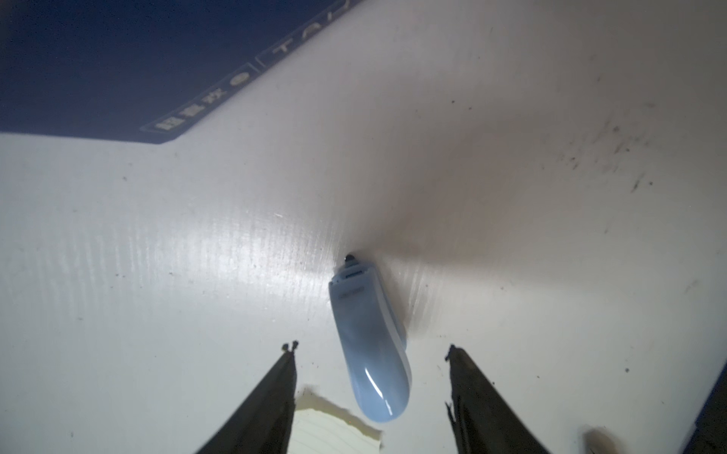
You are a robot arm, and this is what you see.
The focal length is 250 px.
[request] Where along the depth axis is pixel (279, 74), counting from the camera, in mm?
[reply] 105 millimetres
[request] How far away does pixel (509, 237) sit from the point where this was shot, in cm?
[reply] 13.7 centimetres
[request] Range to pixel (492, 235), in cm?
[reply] 13.5 centimetres
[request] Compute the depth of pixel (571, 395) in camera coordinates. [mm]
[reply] 171 millimetres
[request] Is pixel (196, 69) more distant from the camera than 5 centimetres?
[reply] yes
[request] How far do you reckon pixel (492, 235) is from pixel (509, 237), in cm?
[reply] 1.0 centimetres
